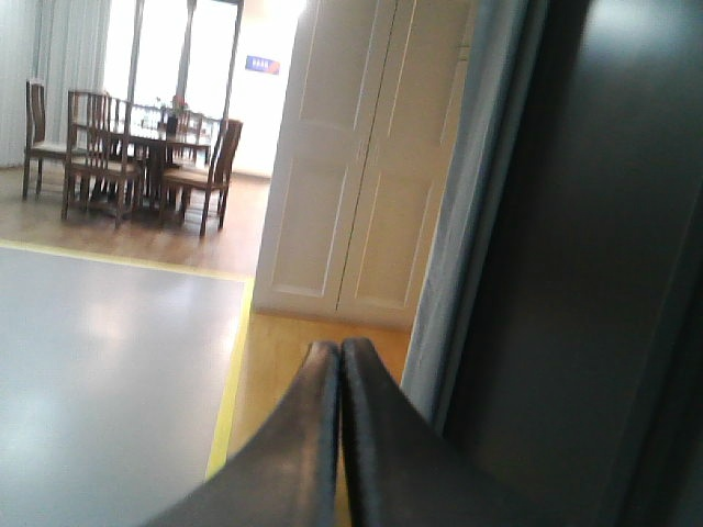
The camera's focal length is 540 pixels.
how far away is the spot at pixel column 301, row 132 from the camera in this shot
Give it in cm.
266.6 cm or so.
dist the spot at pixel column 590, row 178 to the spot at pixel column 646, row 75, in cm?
That's roughly 16.5 cm.
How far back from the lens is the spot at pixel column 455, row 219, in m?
1.118 m, roughly.
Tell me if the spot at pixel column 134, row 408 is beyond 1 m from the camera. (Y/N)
Y
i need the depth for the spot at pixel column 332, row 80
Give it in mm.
2637 mm, roughly.
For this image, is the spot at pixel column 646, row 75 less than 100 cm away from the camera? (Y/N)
Y
